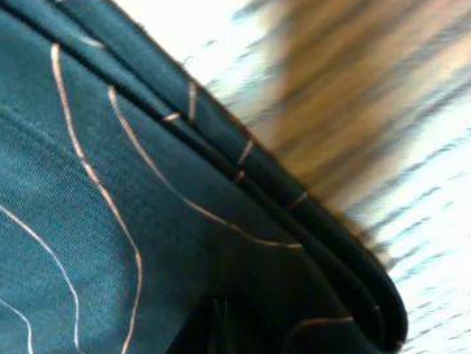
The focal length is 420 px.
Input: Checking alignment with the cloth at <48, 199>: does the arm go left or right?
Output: I'd say left.
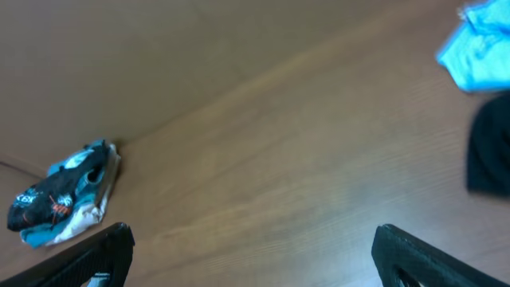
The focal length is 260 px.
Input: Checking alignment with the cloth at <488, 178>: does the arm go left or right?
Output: I'd say right.
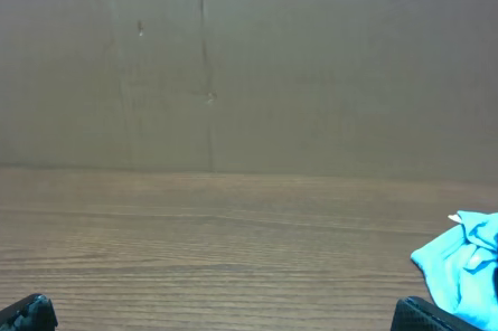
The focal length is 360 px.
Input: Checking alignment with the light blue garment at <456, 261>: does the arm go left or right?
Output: I'd say right.
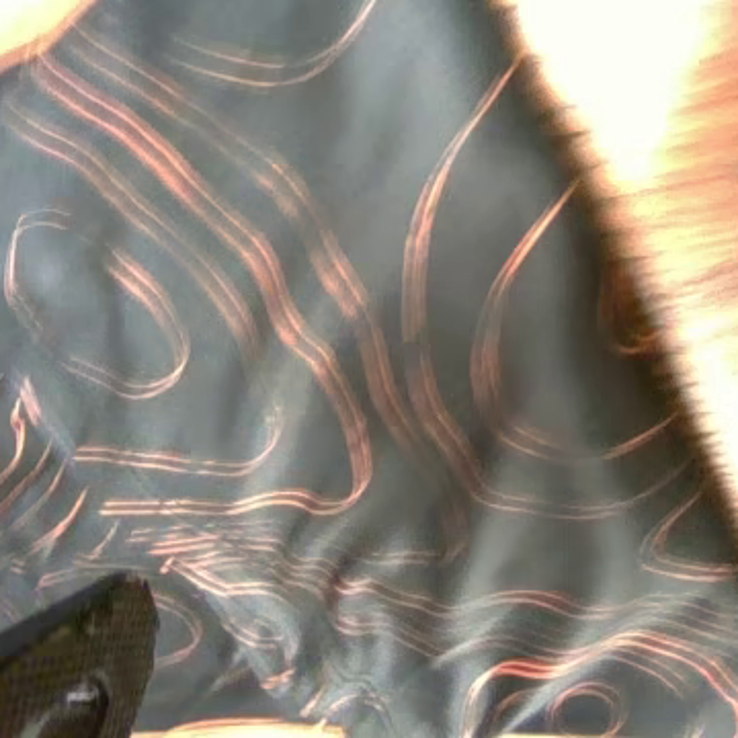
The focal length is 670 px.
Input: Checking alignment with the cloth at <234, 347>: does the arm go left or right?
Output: I'd say left.
